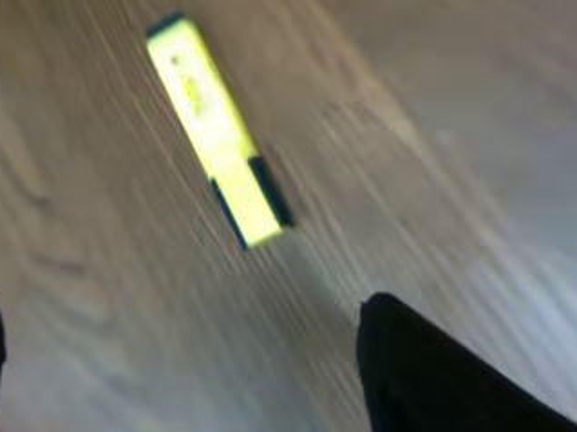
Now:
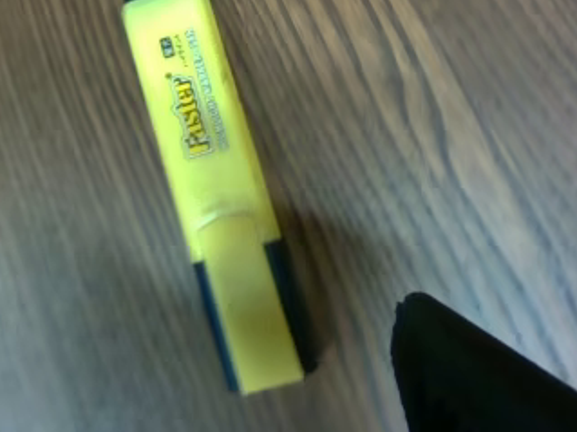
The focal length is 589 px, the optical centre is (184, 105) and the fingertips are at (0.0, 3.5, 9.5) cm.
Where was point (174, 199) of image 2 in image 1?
[193, 146]
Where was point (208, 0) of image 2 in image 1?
[196, 29]
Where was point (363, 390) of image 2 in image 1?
[326, 236]
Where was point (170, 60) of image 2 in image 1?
[178, 67]
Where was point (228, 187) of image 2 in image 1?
[223, 131]
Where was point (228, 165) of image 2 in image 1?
[221, 119]
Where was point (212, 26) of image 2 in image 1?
[200, 43]
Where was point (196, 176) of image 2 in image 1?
[203, 129]
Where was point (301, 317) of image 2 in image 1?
[278, 199]
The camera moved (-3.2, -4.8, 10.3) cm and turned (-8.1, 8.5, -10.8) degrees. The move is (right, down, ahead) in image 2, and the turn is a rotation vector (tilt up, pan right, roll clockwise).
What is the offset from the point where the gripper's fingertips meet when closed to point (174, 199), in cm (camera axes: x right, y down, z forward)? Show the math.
Match in image 1: (193, 146)
Lens distortion: small
Corrected for the turn = (193, 146) rotated by (8.1, -8.5, 10.8) degrees = (105, 56)
Parallax in y = 56 - 199 = -143 px
Pixels from centre = 56 - 105 = -49 px
Depth = (focal length × move down - pixels from centre × move ahead) / parallax = (589 × (-4.8) - (-49) × 10.3) / (-143) = (-2827.2 - (-504.7)) / (-143) = -2322.5 / (-143) = 16.2 cm
Right of the camera = (x - centre x) × depth / focal length = (174 - 184) × 16.2 / 589 = -0.3 cm
Down from the camera = (y - centre y) × depth / focal length = (199 - 105) × 16.2 / 589 = 2.6 cm
From the fingertips = (right, down, depth) - fingertips = (-0.3, 2.6, 16.2) - (0.0, 3.5, 9.5) = (-0.3, -0.9, 6.7) cm
Between the fingers? no
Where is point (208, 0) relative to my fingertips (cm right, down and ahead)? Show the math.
Match in image 1: (196, 29)
Lens distortion: small
Corrected for the turn = (196, 29) rotated by (8.1, -8.5, 10.8) degrees = (130, -63)
Parallax in x = 130 - 208 = -78 px
Pixels from centre = 130 - 184 = -54 px
Depth = (focal length × move right - pixels from centre × move ahead) / parallax = (589 × (-3.2) - (-54) × 10.3) / (-78) = (-1884.8 - (-556.2)) / (-78) = -1328.6 / (-78) = 17.0 cm
Right of the camera = (x - centre x) × depth / focal length = (208 - 184) × 17.0 / 589 = 0.7 cm
Down from the camera = (y - centre y) × depth / focal length = (0 - 105) × 17.0 / 589 = -3.0 cm
From the fingertips = (right, down, depth) - fingertips = (0.7, -3.0, 17.0) - (0.0, 3.5, 9.5) = (0.7, -6.5, 7.5) cm
Between the fingers? no
